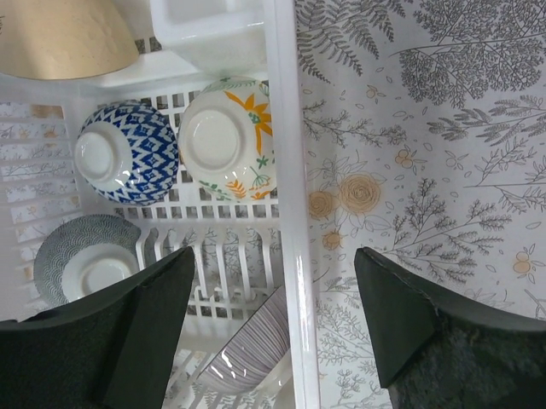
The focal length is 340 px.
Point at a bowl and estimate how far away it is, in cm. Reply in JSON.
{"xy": [226, 134], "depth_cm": 28.5}
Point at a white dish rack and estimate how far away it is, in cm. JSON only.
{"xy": [43, 140], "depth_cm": 35.1}
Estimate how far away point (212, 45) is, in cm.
24.8
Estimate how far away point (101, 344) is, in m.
0.07
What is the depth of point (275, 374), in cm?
28.0
